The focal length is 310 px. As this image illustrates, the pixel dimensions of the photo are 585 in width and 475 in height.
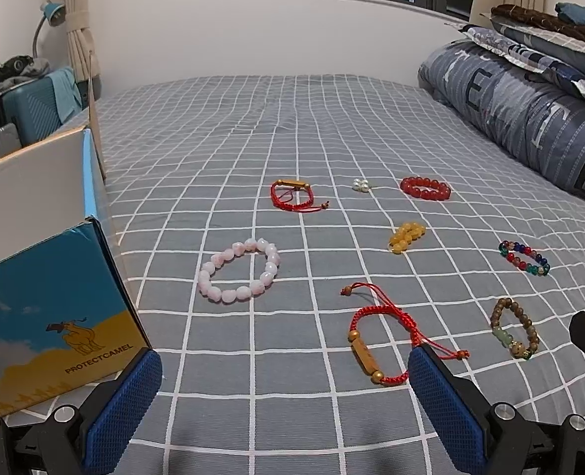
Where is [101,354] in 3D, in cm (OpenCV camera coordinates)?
(-12.5, 7.4, 16.0)

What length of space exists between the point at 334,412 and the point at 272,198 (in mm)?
260

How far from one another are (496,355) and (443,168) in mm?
427

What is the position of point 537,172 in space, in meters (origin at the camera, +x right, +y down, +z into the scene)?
(0.678, -0.200, 0.630)

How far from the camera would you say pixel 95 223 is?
125 mm

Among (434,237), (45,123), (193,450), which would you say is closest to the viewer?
(193,450)

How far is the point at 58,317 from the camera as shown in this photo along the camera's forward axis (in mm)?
129

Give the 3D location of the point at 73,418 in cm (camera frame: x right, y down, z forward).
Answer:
(-5.9, 4.6, 5.4)

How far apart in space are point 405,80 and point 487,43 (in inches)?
18.34

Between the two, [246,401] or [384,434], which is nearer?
[384,434]

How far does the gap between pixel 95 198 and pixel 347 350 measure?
0.187 metres

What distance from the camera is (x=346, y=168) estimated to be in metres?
0.479

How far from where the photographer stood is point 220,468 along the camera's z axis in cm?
12.7

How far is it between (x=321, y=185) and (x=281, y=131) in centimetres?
31.9

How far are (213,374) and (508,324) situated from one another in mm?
247

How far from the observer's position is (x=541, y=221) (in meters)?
0.370

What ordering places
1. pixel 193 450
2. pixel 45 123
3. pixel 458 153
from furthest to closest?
pixel 45 123 > pixel 458 153 > pixel 193 450

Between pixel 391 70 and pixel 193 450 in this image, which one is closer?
pixel 193 450

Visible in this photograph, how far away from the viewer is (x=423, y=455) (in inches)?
5.10

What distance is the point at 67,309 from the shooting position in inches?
5.17

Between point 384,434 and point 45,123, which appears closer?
point 384,434

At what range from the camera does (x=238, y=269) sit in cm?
27.0

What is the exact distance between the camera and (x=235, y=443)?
0.459ft
